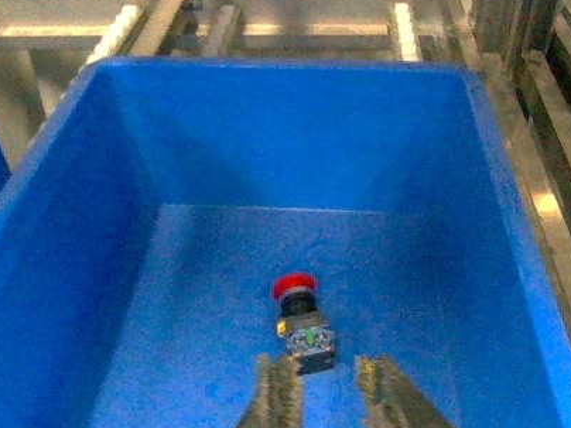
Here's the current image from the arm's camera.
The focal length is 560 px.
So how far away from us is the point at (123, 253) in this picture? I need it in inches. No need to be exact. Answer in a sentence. The point at (123, 253) has a depth from the camera of 22 in.
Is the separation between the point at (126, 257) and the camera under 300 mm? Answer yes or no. No.
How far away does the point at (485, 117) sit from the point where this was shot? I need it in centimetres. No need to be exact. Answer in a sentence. In this image, the depth of the point at (485, 117) is roughly 44 cm.
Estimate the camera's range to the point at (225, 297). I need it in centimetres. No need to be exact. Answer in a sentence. The distance from the camera to the point at (225, 297) is 52 cm.
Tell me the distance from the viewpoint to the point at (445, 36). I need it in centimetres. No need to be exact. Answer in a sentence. The estimated depth of the point at (445, 36) from the camera is 94 cm.
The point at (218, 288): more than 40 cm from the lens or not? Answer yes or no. Yes.
